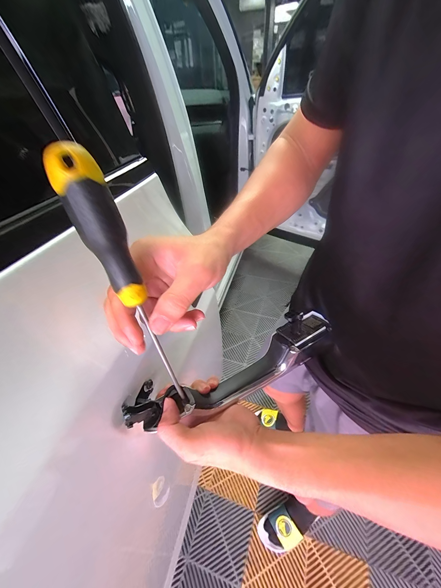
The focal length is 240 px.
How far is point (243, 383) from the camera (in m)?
0.29
